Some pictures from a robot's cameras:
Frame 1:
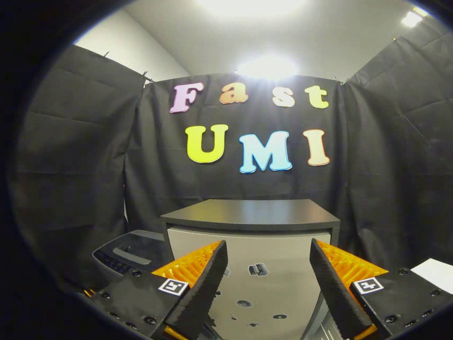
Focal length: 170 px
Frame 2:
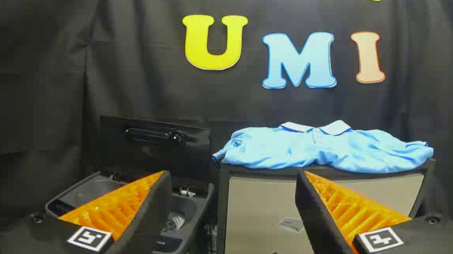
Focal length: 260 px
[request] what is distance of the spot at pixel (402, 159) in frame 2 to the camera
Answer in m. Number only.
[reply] 0.352
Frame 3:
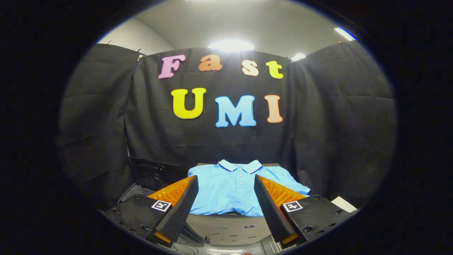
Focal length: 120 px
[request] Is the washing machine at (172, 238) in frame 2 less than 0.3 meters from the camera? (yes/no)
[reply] no
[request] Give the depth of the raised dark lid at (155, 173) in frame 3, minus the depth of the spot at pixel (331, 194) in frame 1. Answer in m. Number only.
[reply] -0.531
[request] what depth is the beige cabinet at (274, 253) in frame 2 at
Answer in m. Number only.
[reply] 0.434
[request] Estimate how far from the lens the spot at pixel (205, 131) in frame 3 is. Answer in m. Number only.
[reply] 0.996
